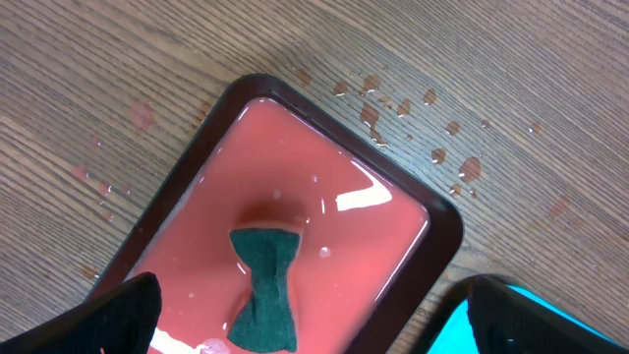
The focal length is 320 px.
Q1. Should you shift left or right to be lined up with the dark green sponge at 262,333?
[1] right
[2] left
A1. 2

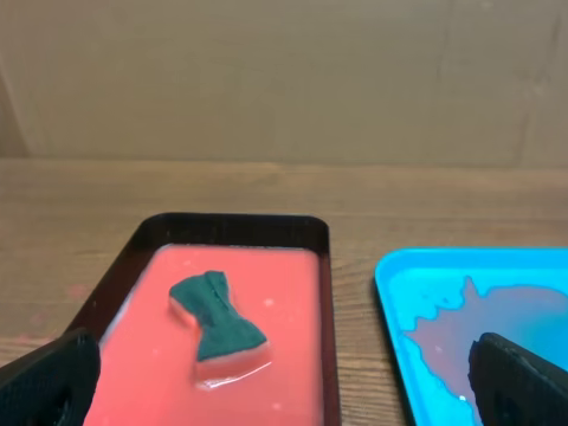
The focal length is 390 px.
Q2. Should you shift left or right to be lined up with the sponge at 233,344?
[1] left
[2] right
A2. 1

